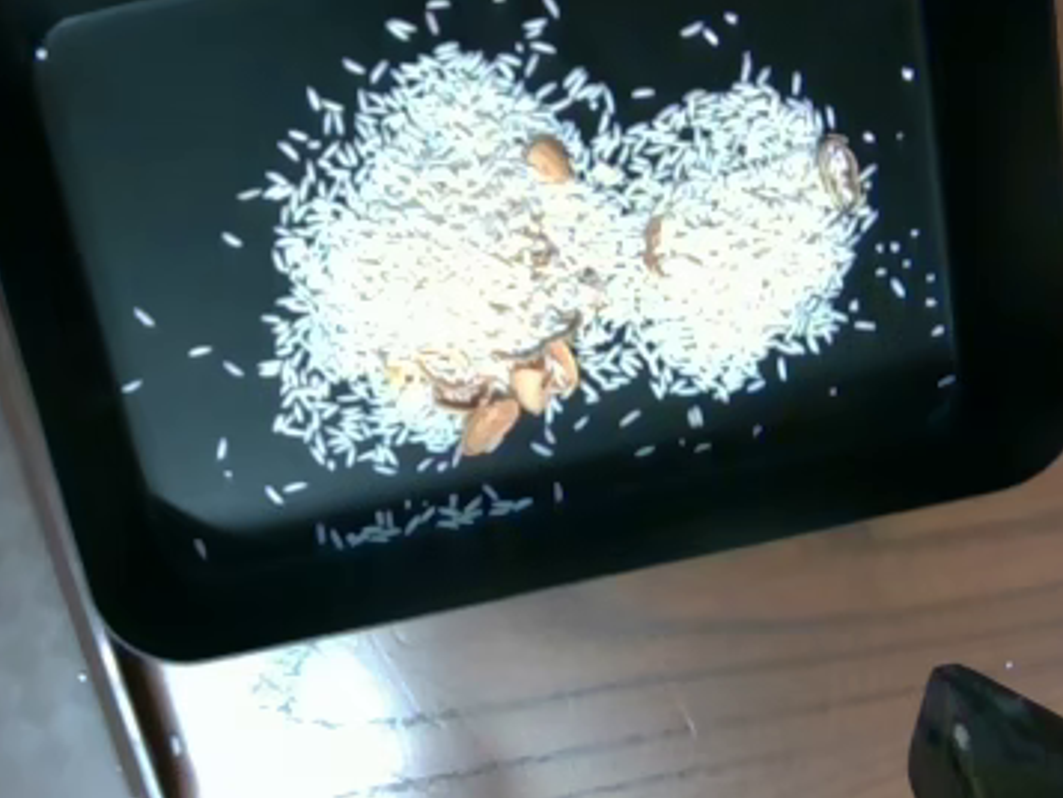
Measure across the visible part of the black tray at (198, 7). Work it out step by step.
Actual size ≈ 27.9 cm
Opposite edges: (13, 319), (1059, 102)
Size in the image = sqrt((1059 - 13)^2 + (319 - 102)^2) = 1068 px
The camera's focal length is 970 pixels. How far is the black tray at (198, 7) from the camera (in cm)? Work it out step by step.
Distance = focal length * actual size / size in the image = 970 * 27.9 / 1068 = 25.3 cm
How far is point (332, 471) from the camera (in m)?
0.29
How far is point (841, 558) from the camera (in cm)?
30.7
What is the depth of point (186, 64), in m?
0.27
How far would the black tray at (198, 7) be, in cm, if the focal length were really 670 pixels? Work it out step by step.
Distance = focal length * actual size / size in the image = 670 * 27.9 / 1068 = 17.5 cm
